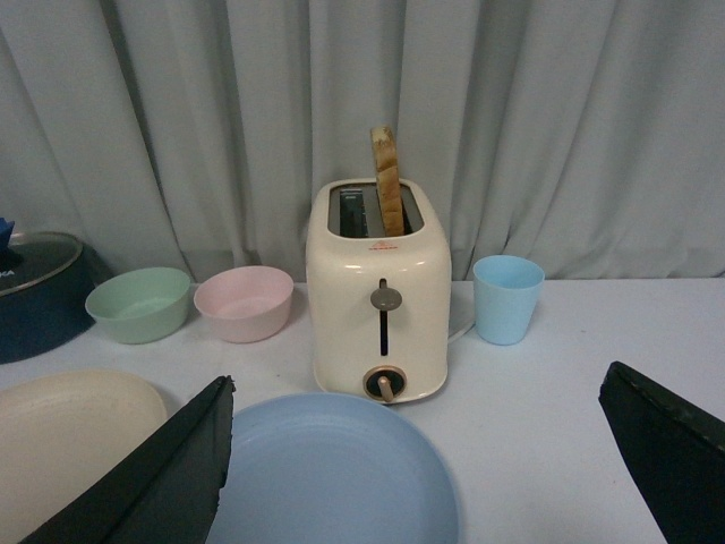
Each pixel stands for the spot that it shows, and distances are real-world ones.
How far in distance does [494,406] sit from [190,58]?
459 mm

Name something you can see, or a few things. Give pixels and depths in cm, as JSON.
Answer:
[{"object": "light blue plate", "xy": [334, 476], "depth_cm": 36.7}]

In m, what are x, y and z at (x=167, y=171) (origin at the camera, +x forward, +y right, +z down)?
(0.545, -0.238, -0.129)

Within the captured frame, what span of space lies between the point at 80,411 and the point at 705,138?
727 mm

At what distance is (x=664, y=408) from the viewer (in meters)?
0.08

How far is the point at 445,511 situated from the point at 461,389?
151mm

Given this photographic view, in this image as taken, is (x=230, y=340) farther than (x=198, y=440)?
Yes

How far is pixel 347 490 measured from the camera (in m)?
0.36

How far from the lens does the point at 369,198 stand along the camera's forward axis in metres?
0.48

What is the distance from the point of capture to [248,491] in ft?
1.17

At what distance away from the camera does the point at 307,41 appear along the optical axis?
1.489ft

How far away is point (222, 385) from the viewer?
0.318 ft

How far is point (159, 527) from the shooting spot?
0.244ft

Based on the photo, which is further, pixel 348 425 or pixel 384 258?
pixel 348 425

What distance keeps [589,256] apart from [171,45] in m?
0.56

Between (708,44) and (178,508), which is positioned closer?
(178,508)

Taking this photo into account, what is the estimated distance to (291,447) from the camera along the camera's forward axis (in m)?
0.39

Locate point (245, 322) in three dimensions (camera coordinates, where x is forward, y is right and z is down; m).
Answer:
(0.501, -0.131, 0.050)
